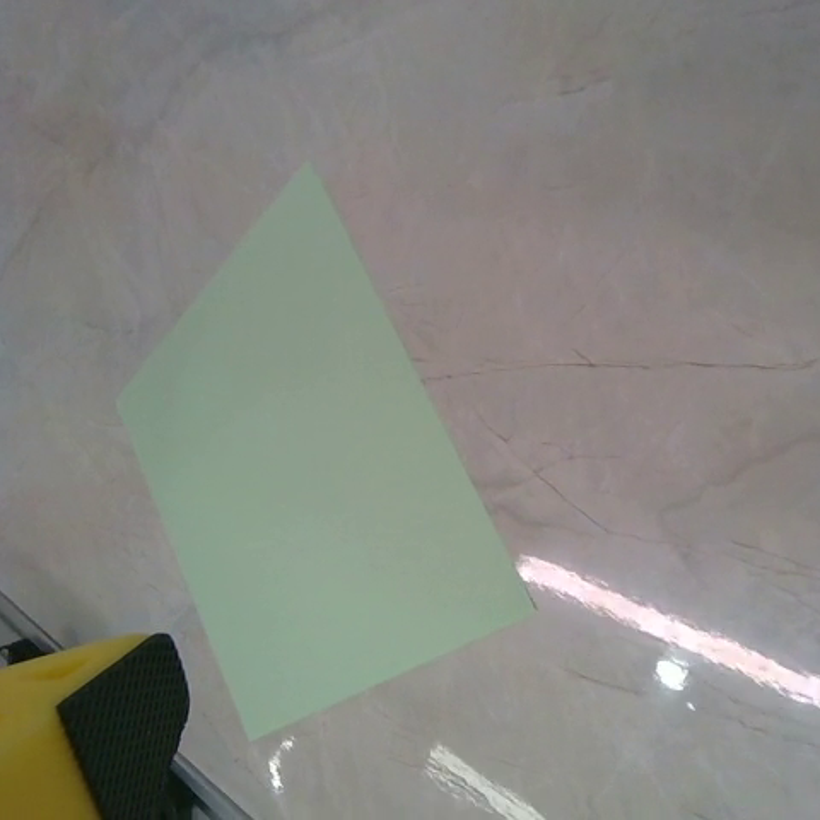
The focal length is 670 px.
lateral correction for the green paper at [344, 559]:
left
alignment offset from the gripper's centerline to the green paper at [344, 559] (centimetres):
left 6.4, then down 10.0
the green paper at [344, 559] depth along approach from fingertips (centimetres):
14.8
